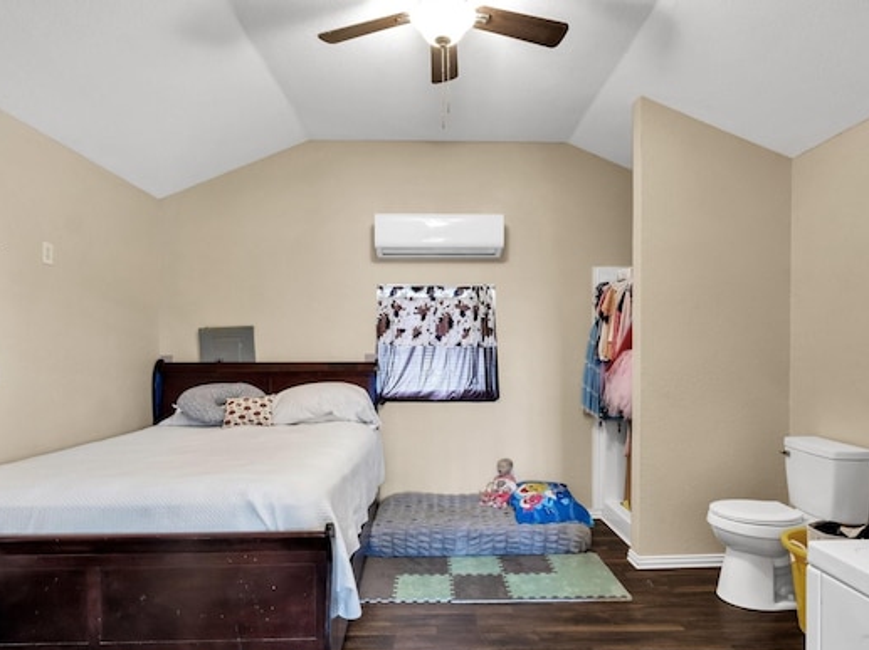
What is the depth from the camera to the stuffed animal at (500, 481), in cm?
361.9
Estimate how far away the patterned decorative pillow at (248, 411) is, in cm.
330.0
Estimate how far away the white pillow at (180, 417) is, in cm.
341.2
